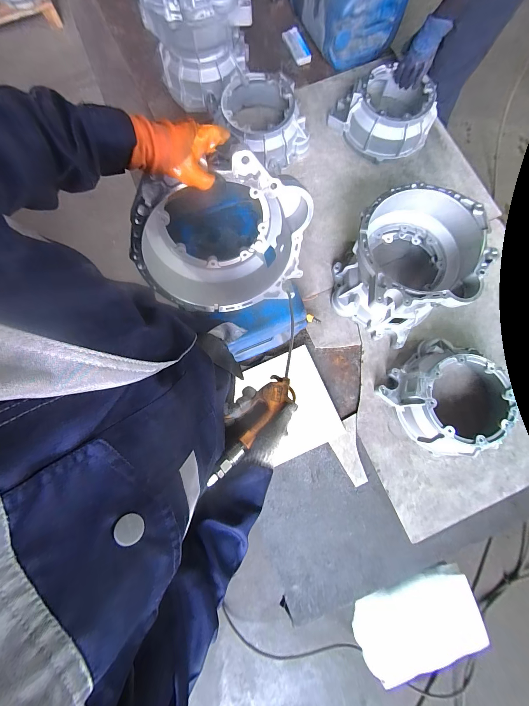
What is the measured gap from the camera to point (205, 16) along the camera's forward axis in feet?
2.795

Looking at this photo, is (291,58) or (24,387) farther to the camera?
(291,58)

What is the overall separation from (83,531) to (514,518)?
110.4 centimetres

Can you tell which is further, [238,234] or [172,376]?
[238,234]

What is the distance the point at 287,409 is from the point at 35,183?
1.379 feet

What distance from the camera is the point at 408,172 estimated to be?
1.024 metres

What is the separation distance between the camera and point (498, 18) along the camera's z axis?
2.812 feet

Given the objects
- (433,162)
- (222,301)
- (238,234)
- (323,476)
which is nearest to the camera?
(222,301)

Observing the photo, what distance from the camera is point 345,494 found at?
0.823 meters

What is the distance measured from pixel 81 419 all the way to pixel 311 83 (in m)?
1.476

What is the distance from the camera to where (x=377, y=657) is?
84.0cm

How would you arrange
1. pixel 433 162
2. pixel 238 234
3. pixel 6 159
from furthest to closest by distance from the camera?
pixel 433 162 → pixel 238 234 → pixel 6 159

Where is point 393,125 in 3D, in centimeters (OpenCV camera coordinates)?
(42.6, -75.3, 92.9)

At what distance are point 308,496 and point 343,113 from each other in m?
1.310

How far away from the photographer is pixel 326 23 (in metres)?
1.014

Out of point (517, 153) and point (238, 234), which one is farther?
point (517, 153)

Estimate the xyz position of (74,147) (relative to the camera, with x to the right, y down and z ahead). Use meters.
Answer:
(-0.213, -0.230, 0.314)

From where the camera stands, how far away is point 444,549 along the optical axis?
0.784m

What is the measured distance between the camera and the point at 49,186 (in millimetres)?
329

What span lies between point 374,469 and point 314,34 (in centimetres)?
159.3

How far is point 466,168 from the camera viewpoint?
100.5 centimetres

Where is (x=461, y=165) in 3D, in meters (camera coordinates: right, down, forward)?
(0.711, -0.674, 1.010)

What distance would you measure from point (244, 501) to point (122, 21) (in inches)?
74.57
